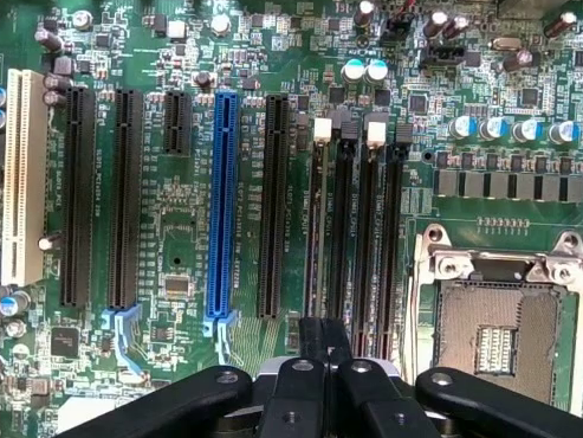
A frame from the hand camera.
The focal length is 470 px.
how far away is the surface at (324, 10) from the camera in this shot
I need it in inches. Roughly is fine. 7 in
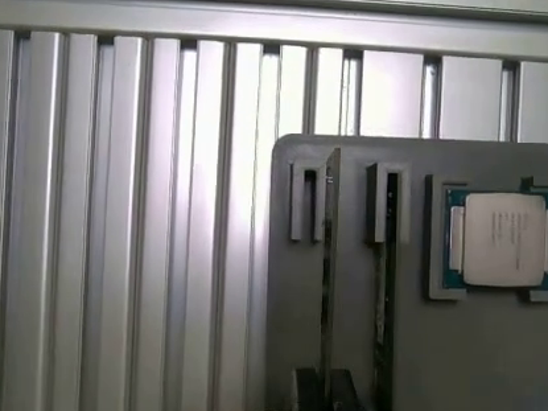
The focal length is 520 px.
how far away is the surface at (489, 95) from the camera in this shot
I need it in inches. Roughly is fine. 10 in
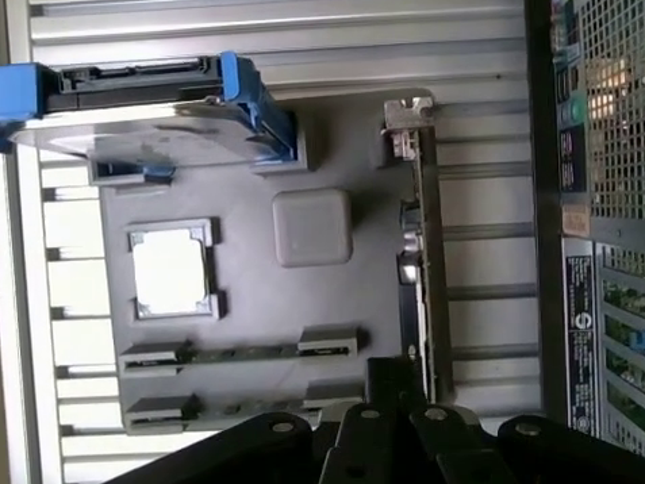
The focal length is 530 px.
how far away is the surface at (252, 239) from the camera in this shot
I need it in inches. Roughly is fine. 13 in
